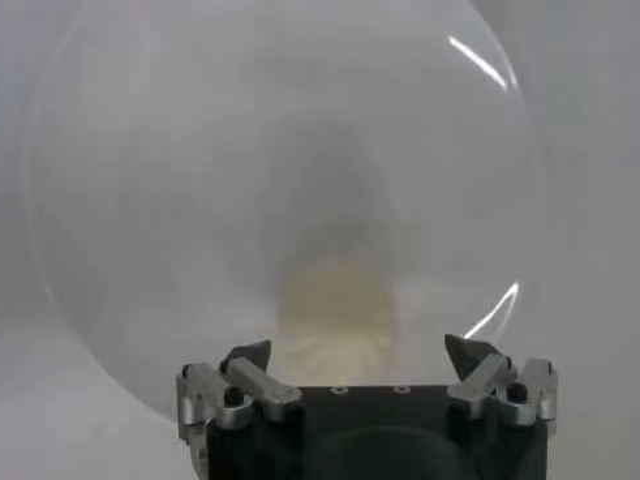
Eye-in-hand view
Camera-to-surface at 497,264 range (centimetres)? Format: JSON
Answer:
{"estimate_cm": 30.7}
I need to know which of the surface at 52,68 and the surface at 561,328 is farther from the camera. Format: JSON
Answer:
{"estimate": "surface at 561,328"}
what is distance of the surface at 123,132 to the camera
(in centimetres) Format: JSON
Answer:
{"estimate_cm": 24.9}
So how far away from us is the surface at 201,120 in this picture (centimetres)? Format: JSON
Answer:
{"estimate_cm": 26.0}
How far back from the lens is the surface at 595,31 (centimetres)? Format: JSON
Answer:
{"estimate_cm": 32.4}
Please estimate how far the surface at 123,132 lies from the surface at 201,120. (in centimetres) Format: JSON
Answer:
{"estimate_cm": 4.4}
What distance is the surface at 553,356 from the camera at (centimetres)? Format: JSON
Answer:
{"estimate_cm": 32.7}
